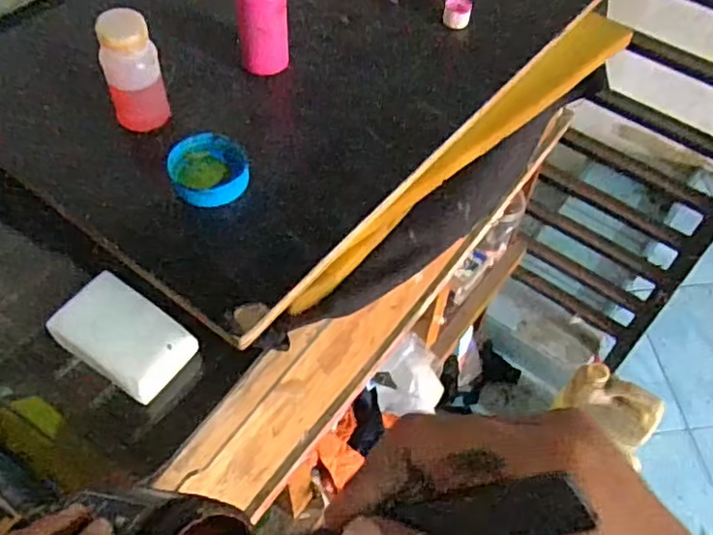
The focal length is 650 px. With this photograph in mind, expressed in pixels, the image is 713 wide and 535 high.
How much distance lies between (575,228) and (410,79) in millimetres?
884

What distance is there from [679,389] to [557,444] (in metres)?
1.581

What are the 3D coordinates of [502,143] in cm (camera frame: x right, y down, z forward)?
(13.8, -11.7, 61.5)

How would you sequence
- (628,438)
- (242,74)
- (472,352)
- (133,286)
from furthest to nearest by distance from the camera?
(472,352) > (628,438) > (242,74) > (133,286)

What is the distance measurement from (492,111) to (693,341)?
126.6 centimetres

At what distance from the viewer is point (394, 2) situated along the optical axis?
26.68 inches

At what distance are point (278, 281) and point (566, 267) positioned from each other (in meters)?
1.108

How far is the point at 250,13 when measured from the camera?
21.75 inches

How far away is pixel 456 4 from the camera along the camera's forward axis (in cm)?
65.6

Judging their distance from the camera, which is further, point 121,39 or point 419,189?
point 419,189

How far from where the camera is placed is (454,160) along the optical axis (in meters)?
0.572

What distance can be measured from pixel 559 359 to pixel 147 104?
1210 mm

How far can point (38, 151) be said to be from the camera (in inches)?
21.21

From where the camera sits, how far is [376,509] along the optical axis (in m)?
0.183

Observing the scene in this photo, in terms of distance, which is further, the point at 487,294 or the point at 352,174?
the point at 487,294

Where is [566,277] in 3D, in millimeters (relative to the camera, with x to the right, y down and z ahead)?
(474, 22, 1456)

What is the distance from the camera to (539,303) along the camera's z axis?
1.507 m

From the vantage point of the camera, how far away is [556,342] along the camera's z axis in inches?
59.06

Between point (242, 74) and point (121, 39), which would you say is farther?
point (242, 74)

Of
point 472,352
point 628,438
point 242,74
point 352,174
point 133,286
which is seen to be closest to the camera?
point 133,286

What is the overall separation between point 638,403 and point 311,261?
96.4cm

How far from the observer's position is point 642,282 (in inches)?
52.12

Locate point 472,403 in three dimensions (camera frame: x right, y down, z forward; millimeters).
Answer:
(277, 326, 1538)
